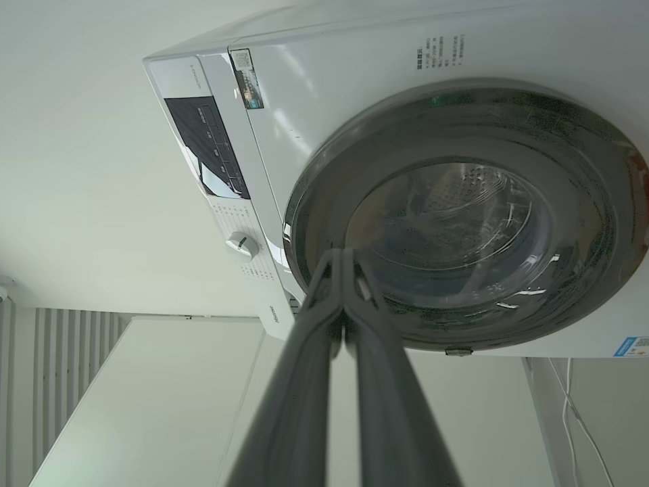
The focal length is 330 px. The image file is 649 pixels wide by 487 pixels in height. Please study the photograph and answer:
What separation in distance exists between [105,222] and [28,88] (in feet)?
1.775

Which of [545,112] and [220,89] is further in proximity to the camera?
[220,89]

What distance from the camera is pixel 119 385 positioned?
155.3 centimetres

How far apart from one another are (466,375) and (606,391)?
20.92 inches

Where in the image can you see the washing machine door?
(469, 216)

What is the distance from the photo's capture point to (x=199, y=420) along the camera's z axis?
1.355 metres

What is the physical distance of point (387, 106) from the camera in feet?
1.130

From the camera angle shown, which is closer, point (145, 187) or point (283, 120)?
point (283, 120)

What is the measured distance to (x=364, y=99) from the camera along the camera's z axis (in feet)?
1.231

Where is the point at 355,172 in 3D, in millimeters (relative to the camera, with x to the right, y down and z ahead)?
(38, -87, 400)

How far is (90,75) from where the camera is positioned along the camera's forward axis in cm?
99.5

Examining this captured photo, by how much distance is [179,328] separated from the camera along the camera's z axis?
5.868ft

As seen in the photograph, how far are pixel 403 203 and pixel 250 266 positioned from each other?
0.997ft

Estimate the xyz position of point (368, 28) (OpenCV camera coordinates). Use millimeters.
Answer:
(44, -217, 328)

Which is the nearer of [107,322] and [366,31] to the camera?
[366,31]

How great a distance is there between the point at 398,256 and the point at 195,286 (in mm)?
1302

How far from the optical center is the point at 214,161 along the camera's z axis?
19.04 inches

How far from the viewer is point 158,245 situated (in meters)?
1.465
